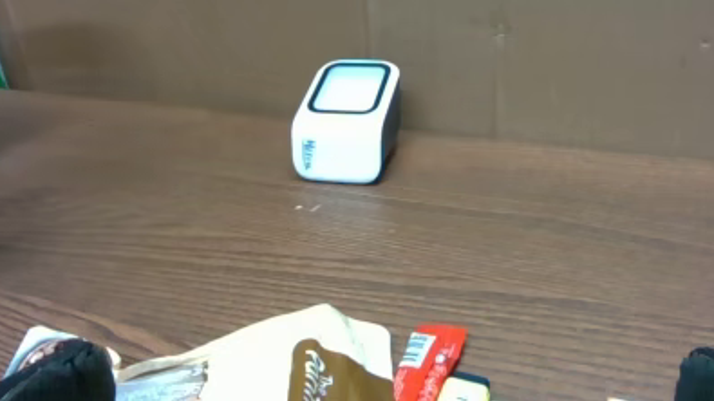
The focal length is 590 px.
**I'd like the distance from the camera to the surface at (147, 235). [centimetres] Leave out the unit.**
51

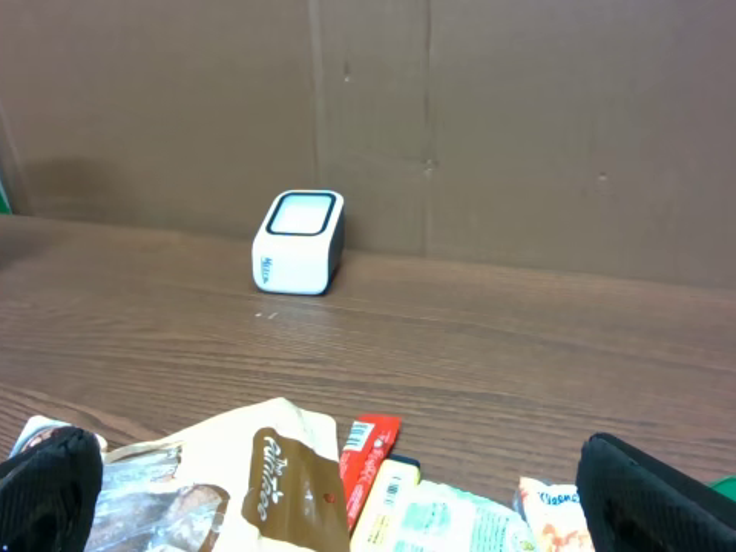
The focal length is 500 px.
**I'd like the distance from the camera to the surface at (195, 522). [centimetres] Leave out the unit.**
25

